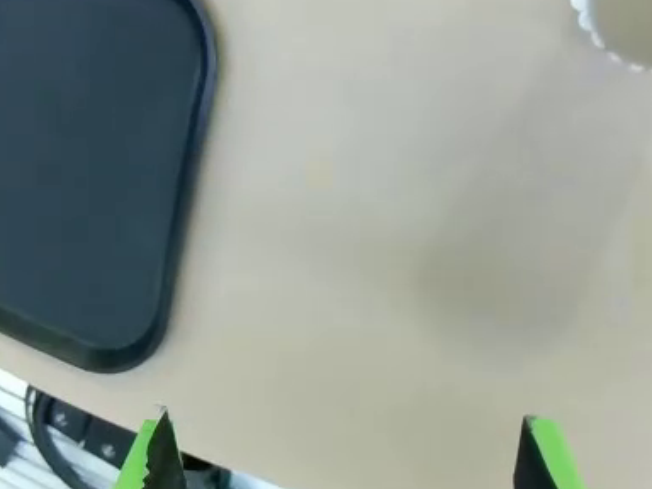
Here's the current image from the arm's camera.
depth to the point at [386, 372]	36.9 cm
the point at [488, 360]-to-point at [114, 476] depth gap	27.6 cm
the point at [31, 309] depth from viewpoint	40.8 cm
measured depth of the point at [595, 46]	29.5 cm
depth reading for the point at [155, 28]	33.5 cm
